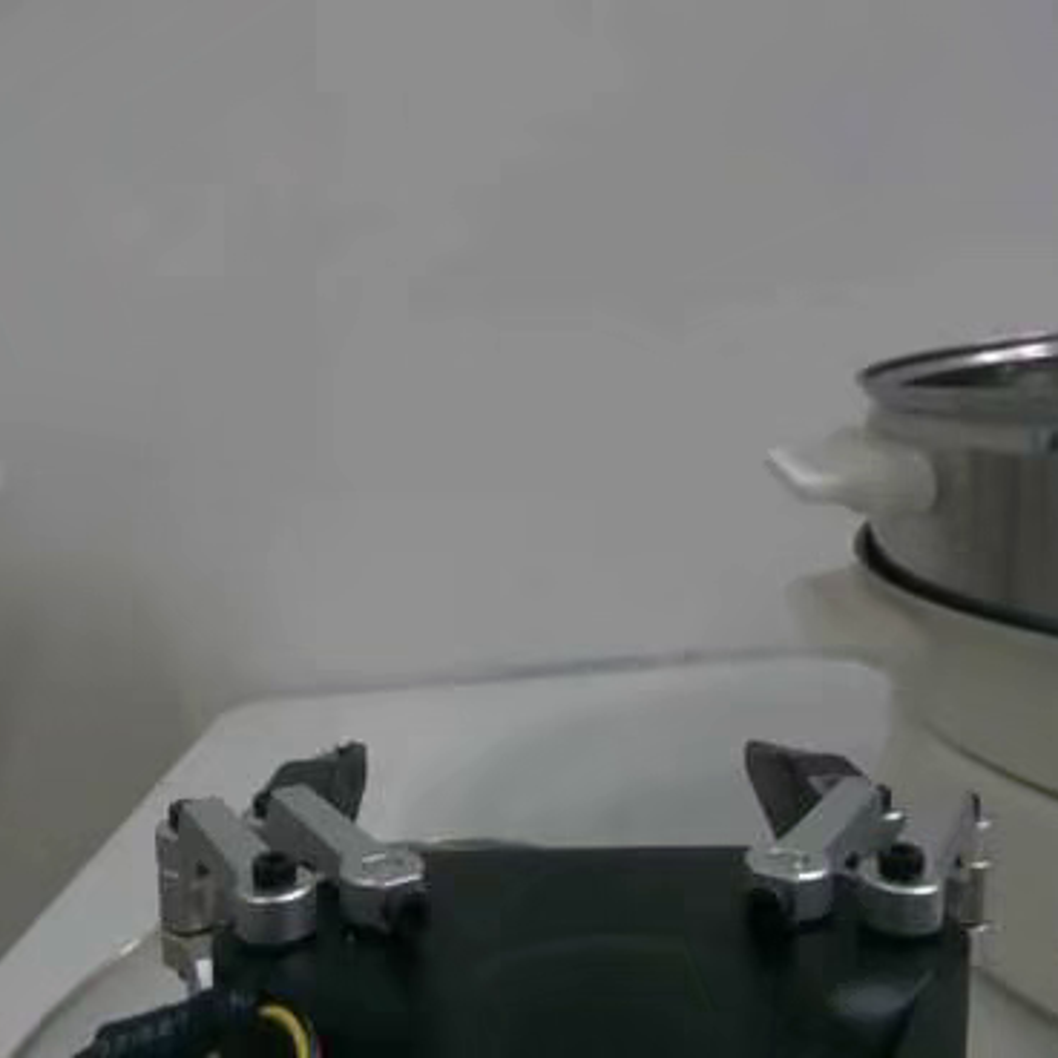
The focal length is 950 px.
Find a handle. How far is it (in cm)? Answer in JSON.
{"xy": [861, 472], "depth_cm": 32.9}
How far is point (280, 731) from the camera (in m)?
0.659
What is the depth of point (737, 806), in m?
0.494
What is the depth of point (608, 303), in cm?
65.1
